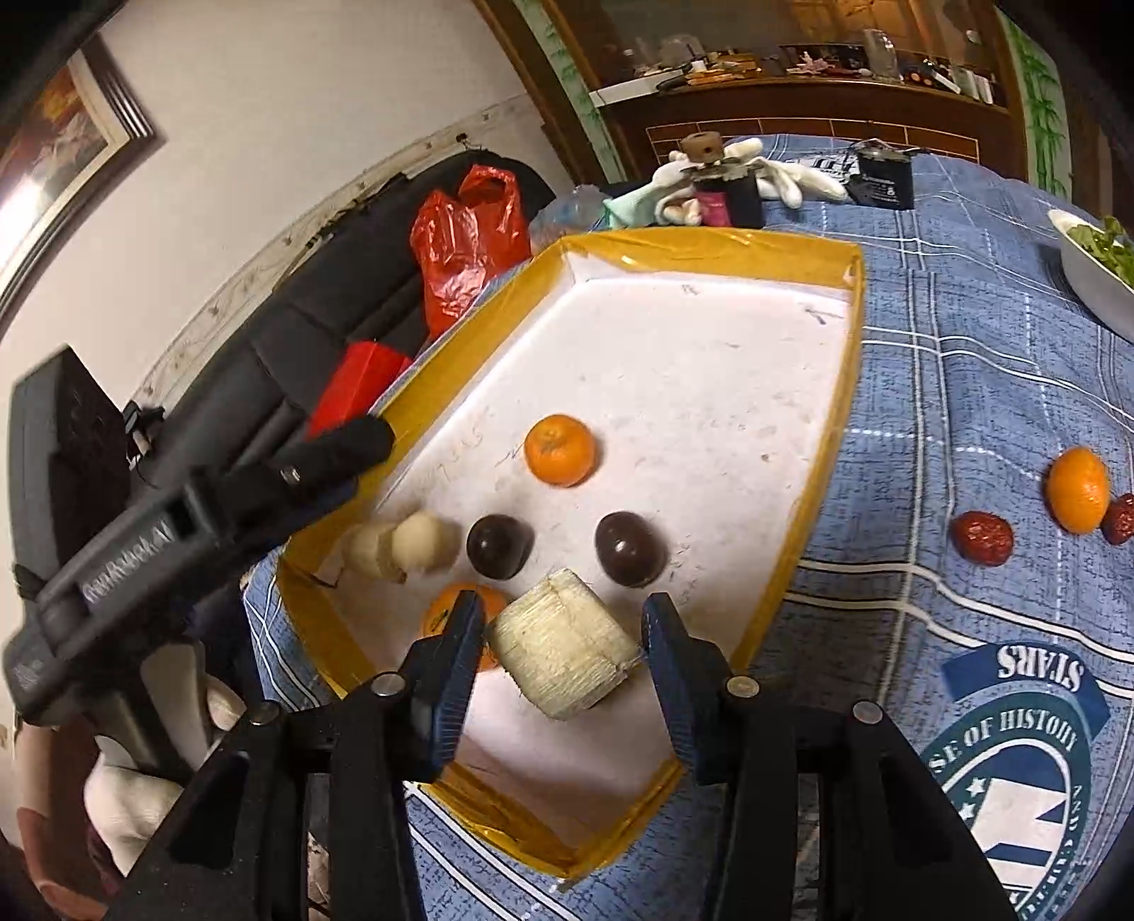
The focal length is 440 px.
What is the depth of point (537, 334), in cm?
30.0
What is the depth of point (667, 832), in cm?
10.4
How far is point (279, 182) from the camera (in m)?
0.817
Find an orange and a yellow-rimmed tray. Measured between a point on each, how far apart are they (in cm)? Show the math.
Orange: at (560, 449), depth ≈ 19.0 cm
Yellow-rimmed tray: at (706, 353), depth ≈ 22.3 cm
Difference across the image ≈ 10.0 cm
Depth difference = 22.3 − 19.0 = 3.3 cm
Distance = √(difference across the image² + depth difference²) = √(10.0² + 3.3²) = 10.5 cm
